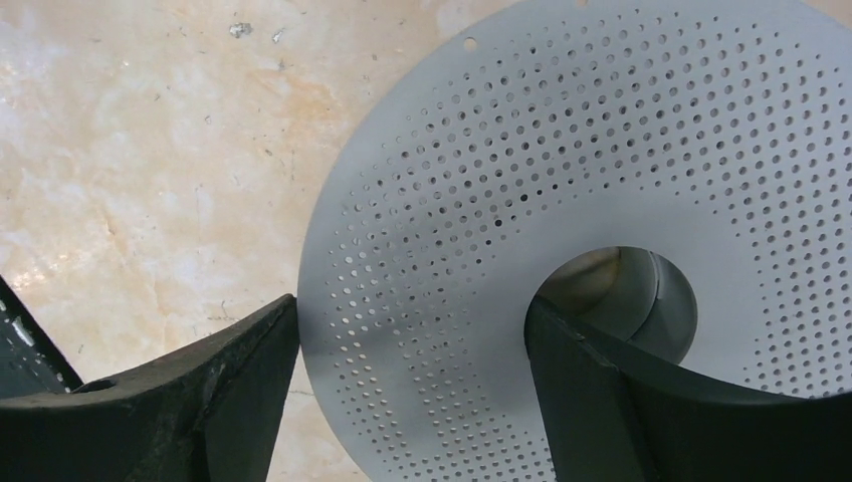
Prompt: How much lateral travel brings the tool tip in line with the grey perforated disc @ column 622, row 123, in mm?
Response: 57 mm right.

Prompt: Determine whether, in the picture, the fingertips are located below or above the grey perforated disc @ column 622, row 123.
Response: Below.

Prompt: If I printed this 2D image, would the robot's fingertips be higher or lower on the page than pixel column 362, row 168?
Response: Lower.

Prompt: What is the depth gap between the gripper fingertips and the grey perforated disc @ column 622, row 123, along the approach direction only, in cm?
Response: Approx. 2.0 cm.

